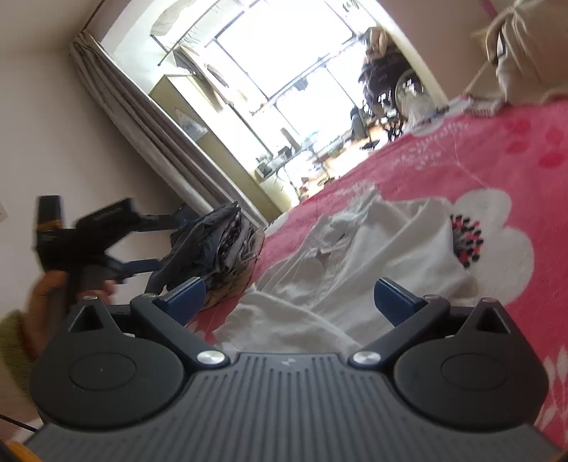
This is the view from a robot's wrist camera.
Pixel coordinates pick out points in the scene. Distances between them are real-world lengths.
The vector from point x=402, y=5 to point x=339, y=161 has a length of 191 cm.
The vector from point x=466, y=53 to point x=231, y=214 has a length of 161 cm.
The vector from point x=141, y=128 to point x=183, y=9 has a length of 192 cm.
